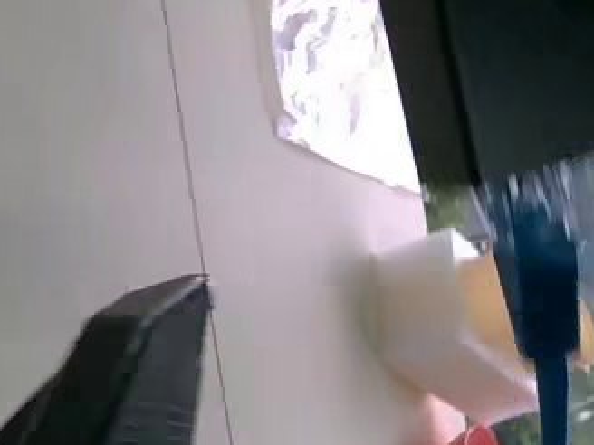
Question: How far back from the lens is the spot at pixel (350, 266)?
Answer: Somewhere near 17.9in.

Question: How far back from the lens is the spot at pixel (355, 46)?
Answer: Somewhere near 19.6in.

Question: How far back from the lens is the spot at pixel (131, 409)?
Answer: Somewhere near 2.6in.

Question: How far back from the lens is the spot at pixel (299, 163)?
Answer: Somewhere near 16.7in.

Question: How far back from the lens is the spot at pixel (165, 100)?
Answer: Somewhere near 12.0in.

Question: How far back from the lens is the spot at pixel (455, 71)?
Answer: Somewhere near 3.7in.

